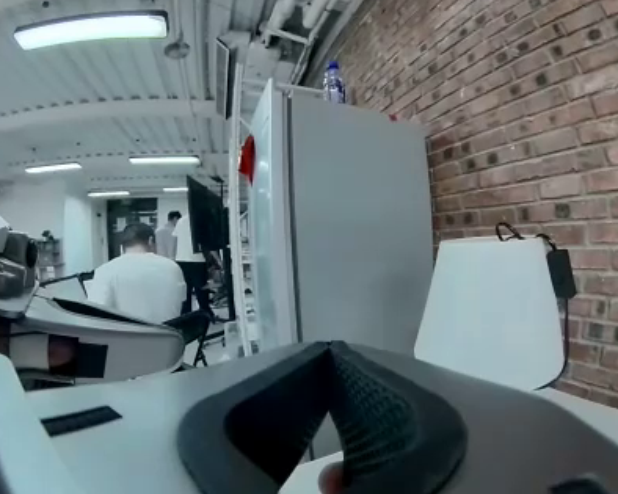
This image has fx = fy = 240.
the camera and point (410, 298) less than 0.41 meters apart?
no
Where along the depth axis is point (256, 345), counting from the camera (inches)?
44.3
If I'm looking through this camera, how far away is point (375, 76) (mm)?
1003
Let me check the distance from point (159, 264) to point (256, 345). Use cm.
60.0
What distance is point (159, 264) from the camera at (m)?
1.037
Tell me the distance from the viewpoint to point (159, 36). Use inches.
44.5
